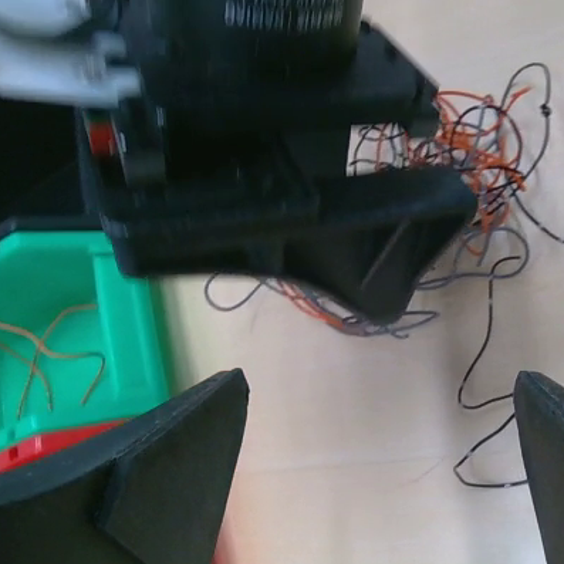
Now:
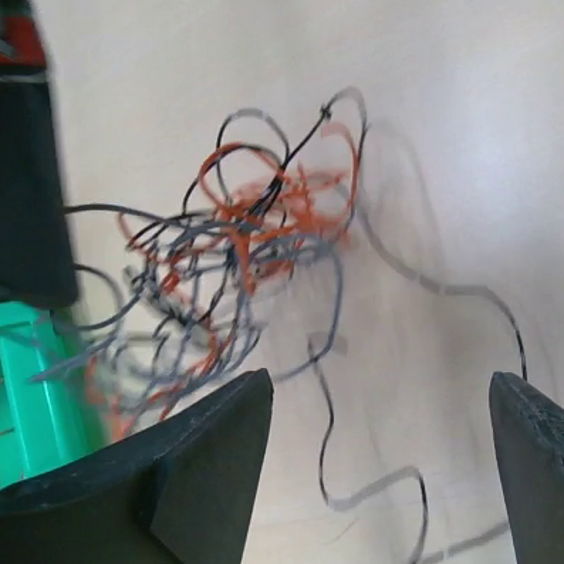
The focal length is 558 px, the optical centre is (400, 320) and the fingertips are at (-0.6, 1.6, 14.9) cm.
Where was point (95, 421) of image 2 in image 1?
[176, 339]
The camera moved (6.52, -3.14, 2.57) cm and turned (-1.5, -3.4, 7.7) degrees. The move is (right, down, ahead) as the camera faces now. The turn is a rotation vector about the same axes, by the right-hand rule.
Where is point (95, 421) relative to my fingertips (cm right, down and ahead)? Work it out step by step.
In image 1: (176, 339)
Lens distortion: small
With the camera's turn undone = (176, 339) rotated by (1.5, 3.4, -7.7) degrees = (217, 351)
Shift in x = 217 − 95 = 122 px
Pixels from centre = 217 − 400 = -183 px
Depth = (focal length × move right − pixels from centre × move ahead) / shift = (558 × 6.52 − (-183) × 2.57) / 122 = (3638.16 − (-470.31)) / 122 = 4108.47 / 122 = 33.7 cm
Right of the camera ≈ -18.6 cm
Down from the camera ≈ 6.2 cm
Offset = (right, down, depth) − fingertips = (-18.6, 6.2, 33.7) − (-0.6, 1.6, 14.9) = (-18.0, 4.6, 18.8) cm
If I closed now, would that point be between the fingertips? no
